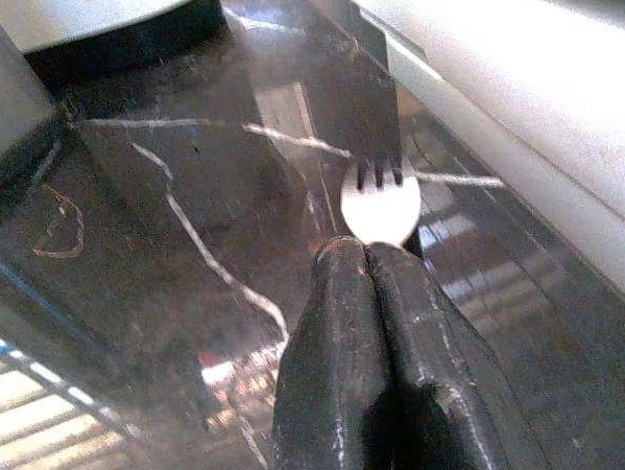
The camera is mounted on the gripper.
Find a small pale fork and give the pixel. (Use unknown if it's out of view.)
(379, 203)
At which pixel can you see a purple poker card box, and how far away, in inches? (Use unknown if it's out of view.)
unknown
